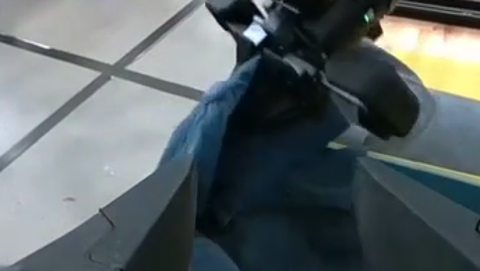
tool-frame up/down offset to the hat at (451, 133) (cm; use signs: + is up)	-13.4
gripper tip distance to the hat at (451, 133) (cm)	41.2
